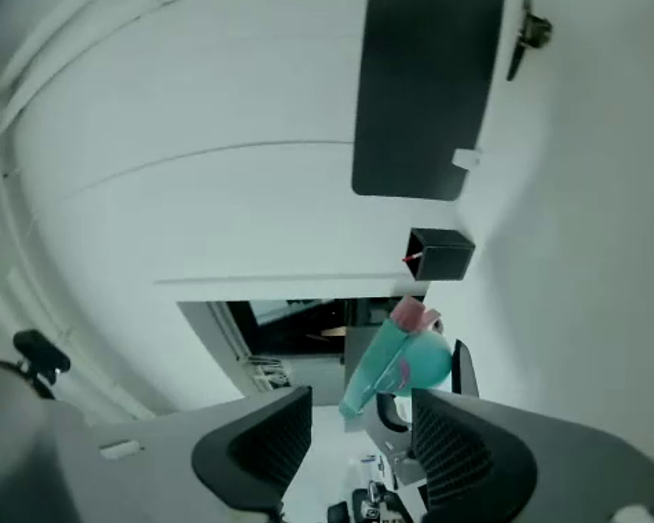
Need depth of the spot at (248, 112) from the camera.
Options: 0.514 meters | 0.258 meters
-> 0.514 meters
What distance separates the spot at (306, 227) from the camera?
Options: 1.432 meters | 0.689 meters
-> 0.689 meters
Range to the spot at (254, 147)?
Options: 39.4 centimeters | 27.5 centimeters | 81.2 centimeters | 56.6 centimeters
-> 56.6 centimeters
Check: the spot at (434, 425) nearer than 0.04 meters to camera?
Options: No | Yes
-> No
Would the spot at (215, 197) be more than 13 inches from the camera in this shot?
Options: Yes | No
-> Yes
